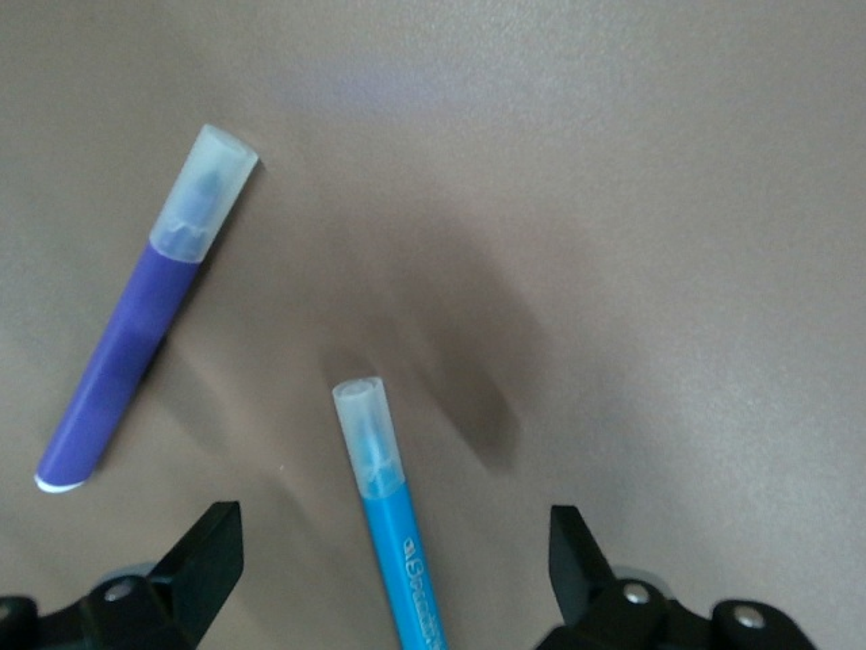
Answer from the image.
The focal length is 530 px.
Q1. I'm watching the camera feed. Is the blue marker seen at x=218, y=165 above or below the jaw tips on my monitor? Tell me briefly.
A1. In the frame, the blue marker seen at x=218, y=165 is above the jaw tips.

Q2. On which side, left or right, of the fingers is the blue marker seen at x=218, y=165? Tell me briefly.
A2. Left, as far as I can tell.

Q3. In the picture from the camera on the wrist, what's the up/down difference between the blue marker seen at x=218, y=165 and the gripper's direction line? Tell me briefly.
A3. Estimate: 10.5cm up.

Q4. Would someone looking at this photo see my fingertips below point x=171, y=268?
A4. Yes.

